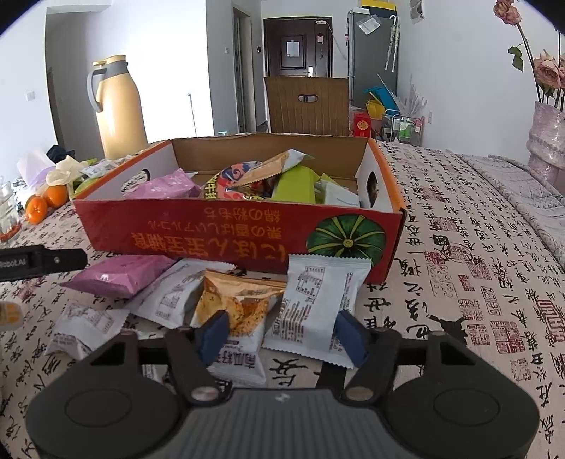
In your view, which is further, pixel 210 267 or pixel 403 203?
pixel 210 267

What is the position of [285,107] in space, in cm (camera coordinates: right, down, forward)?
(0.8, -66.6, 105.1)

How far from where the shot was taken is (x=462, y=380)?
0.169 ft

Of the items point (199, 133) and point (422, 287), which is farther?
point (199, 133)

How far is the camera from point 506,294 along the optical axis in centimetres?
18.6

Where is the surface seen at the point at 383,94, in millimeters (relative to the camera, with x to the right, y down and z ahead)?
(986, -1588, 2102)

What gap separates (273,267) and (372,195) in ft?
0.452

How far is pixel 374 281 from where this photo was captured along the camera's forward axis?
0.208m

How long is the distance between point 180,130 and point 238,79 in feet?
3.924

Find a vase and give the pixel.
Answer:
[547,141]

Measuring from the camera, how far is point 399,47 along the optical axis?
1964 millimetres

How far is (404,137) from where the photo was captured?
165.1 cm

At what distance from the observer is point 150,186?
277 mm

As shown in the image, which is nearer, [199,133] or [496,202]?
[496,202]

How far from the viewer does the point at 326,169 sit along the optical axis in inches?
14.89

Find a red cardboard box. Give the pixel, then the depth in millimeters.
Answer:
[198,232], 208 millimeters

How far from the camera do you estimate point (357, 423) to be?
0.045 meters

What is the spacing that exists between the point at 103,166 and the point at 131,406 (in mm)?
580

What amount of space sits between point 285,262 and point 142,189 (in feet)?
0.648

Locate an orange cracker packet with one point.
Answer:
[240,300]
